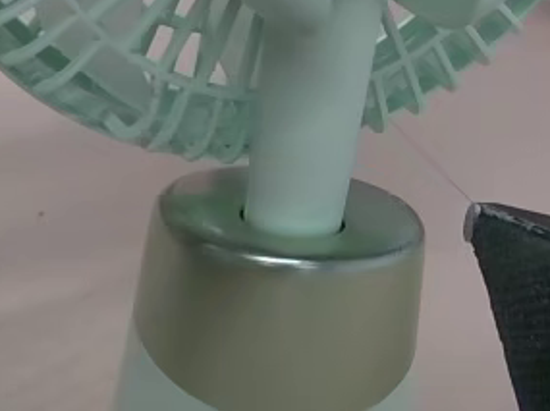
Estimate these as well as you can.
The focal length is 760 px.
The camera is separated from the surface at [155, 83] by 6 inches.
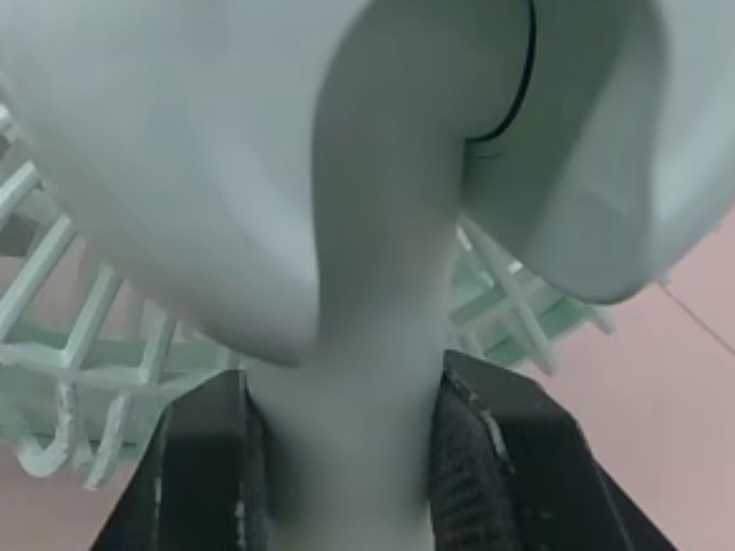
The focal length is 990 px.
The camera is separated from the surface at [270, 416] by 3 inches.
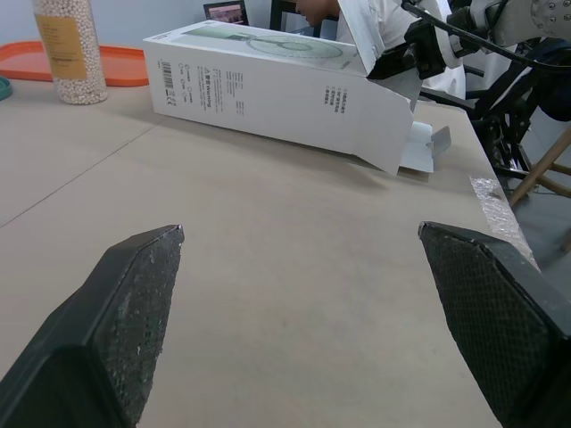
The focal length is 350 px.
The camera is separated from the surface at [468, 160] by 17 inches.
